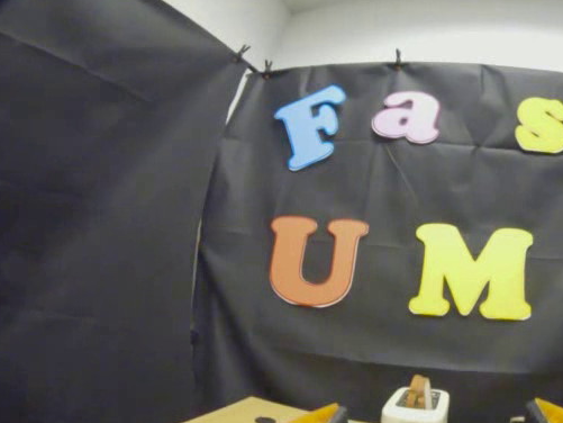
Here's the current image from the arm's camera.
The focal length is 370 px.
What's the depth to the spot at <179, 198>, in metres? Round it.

1.3

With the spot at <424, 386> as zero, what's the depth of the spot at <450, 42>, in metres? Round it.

0.8

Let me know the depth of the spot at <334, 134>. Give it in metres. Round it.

1.4

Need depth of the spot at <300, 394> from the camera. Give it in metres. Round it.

1.0

